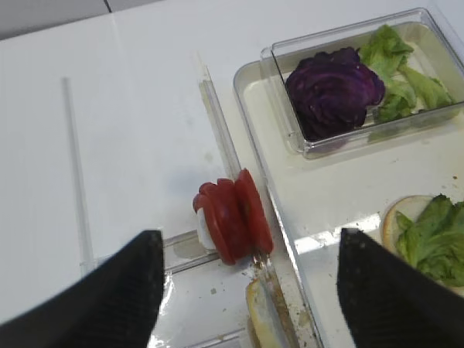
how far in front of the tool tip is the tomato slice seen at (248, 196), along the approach Roughly 20.4 centimeters ahead of the tips.
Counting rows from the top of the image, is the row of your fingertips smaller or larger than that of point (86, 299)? The row number is smaller for the fingertips.
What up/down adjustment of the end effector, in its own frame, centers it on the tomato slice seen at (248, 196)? You'd move 7.8 centimeters down.
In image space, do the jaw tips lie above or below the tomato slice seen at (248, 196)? In the picture, the jaw tips are below the tomato slice seen at (248, 196).
